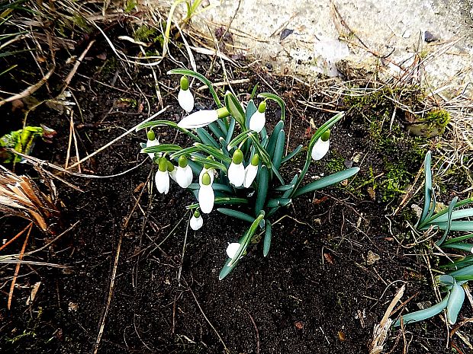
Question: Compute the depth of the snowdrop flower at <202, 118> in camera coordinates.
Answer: roughly 37.5 centimetres

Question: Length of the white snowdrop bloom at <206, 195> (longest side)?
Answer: roughly 2.5 centimetres

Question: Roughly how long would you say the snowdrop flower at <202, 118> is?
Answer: roughly 3.1 centimetres

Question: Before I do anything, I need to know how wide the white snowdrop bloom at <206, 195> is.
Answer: roughly 1.0 centimetres

